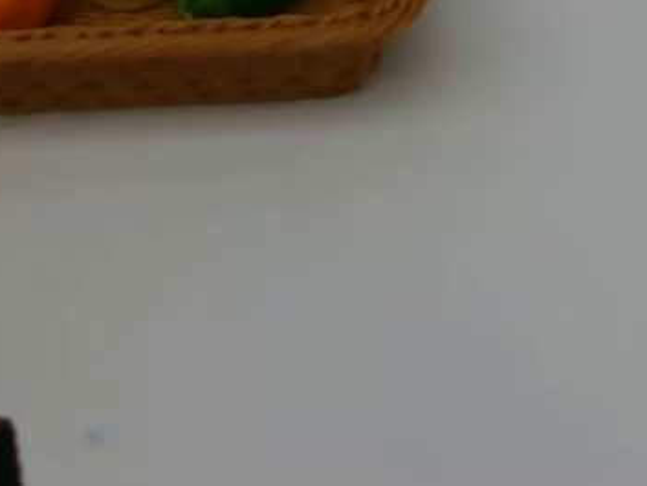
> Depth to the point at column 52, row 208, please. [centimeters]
roughly 52.1 centimeters
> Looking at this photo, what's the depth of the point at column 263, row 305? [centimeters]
roughly 47.0 centimeters
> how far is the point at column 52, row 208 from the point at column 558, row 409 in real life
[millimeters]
roughly 250 millimeters
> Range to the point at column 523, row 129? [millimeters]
roughly 519 millimeters
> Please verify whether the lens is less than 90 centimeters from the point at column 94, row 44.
yep
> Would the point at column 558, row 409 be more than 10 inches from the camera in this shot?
yep
